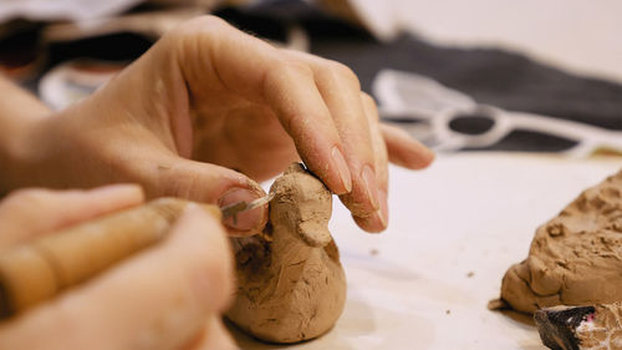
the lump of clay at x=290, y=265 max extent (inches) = 2.3
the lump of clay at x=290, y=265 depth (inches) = 11.7
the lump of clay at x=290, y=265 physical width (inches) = 1.5
